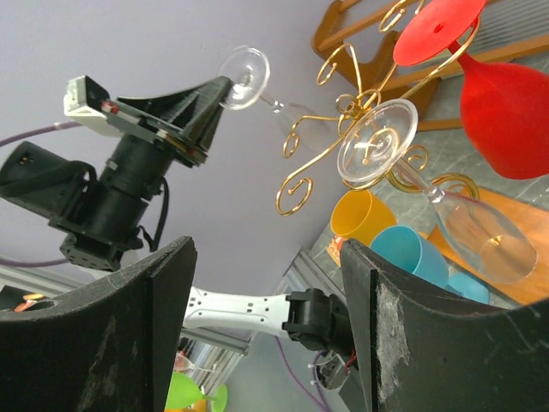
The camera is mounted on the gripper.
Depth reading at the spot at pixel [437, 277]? 406 millimeters.
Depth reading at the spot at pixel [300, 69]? 730 millimeters.
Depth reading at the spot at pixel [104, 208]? 338 millimeters.
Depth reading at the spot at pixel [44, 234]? 674 millimeters.
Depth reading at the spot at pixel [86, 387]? 68 millimeters.
